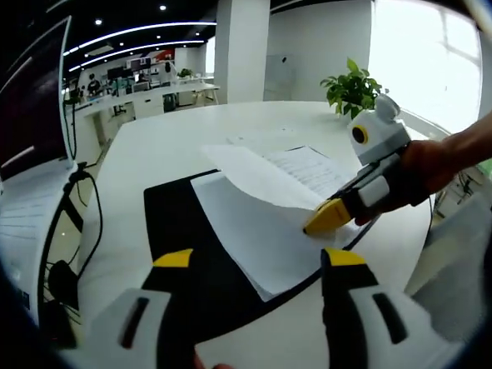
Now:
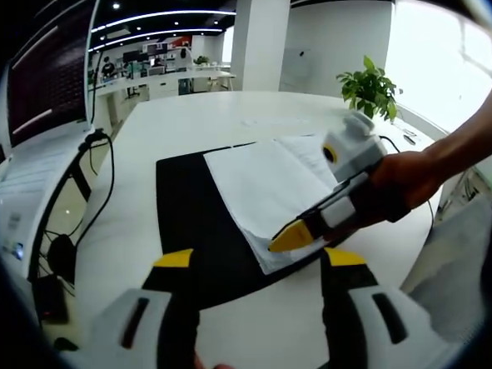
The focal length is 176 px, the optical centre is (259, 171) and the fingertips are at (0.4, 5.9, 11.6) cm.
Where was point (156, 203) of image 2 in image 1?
[147, 233]
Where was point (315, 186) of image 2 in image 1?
[314, 200]
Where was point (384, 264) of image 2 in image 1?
[385, 268]
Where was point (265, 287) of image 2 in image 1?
[266, 314]
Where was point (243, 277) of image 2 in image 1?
[242, 306]
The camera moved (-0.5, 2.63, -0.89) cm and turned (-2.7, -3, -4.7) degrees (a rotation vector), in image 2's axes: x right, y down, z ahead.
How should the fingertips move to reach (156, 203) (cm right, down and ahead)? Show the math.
Same point in image 1: (147, 233)
Lens distortion: too large to triangulate
Depth: about 25.2 cm
Right of the camera: about -17.1 cm
Down from the camera: about 5.3 cm
From the fingertips = (right, down, depth) - fingertips = (-17.1, 5.3, 25.2) - (0.4, 5.9, 11.6) = (-17.5, -0.6, 13.6) cm
Is that point where the fingertips would close? no
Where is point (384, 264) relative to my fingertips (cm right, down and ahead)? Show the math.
Same point in image 1: (385, 268)
Lens distortion: too large to triangulate
Depth: about 19.0 cm
Right of the camera: about 19.2 cm
Down from the camera: about 14.3 cm
From the fingertips = (right, down, depth) - fingertips = (19.2, 14.3, 19.0) - (0.4, 5.9, 11.6) = (18.8, 8.4, 7.4) cm
Is that point where the fingertips would close? no
